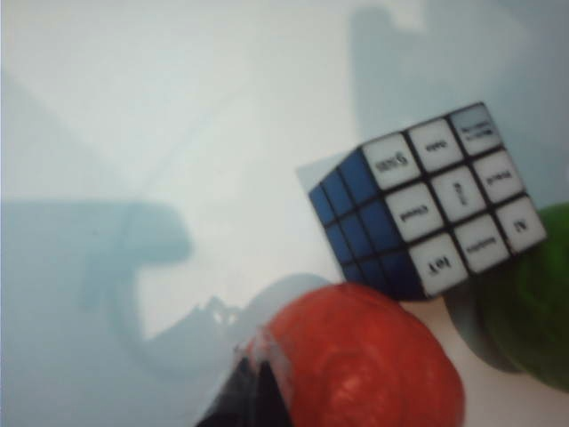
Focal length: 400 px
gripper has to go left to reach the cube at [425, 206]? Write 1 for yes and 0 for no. 0
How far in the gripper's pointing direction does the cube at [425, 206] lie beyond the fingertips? Close to 5.5cm.
